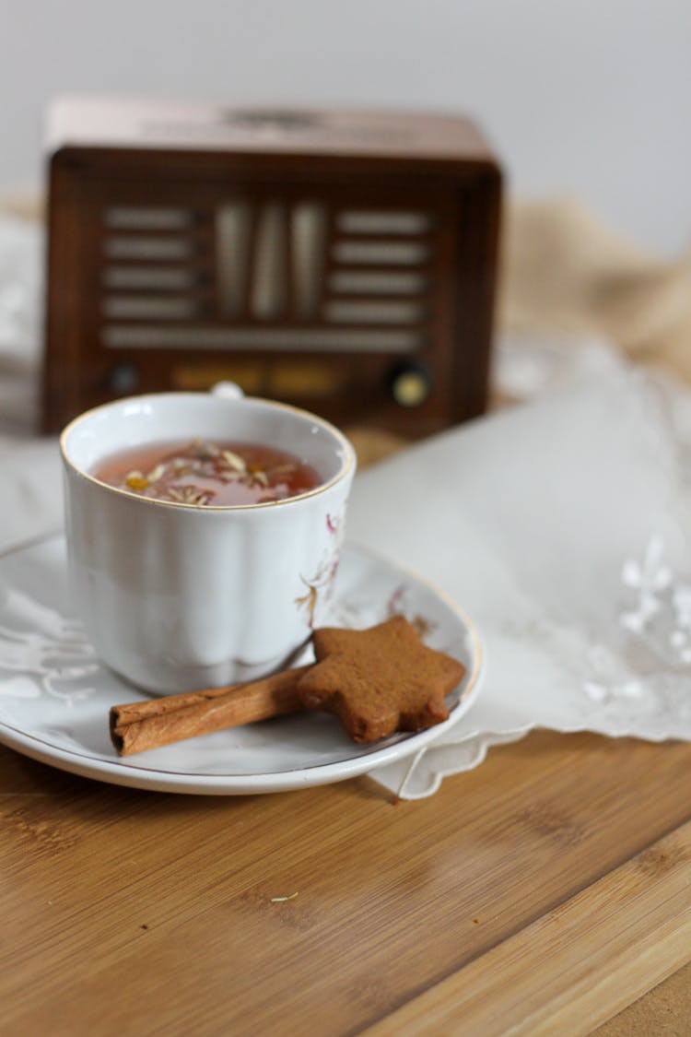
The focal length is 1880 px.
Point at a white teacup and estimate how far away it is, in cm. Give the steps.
Position in the image: (201, 553)
Edge pixels: (159, 691), (242, 397)
Size in pixels = √((242 - 159)² + (691 - 397)²) = 305 px
True size ≈ 8.6 cm
Depth = focal length × true size / size in pixels = 1880 × 8.6 / 305 = 53.0 cm
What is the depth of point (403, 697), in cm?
51.7
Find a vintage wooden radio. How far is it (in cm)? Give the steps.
Position in the image: (269, 260)
Edge pixels: (49, 239), (493, 279)
Size in pixels = √((493 - 49)² + (279 - 239)²) = 446 px
True size ≈ 18.2 cm
Depth = focal length × true size / size in pixels = 1880 × 18.2 / 446 = 76.7 cm
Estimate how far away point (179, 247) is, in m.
0.759
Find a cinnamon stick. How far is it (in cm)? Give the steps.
Position in the image: (201, 712)
Edge pixels: (112, 735), (297, 687)
Size in pixels = √((297 - 112)² + (735 - 687)²) = 191 px
True size ≈ 5.3 cm
Depth = focal length × true size / size in pixels = 1880 × 5.3 / 191 = 52.2 cm
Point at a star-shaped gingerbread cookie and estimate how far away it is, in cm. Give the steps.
Position in the image: (378, 680)
Edge pixels: (304, 674), (455, 687)
Size in pixels = √((455 - 304)² + (687 - 674)²) = 152 px
True size ≈ 4.2 cm
Depth = focal length × true size / size in pixels = 1880 × 4.2 / 152 = 51.9 cm
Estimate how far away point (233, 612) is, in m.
0.525
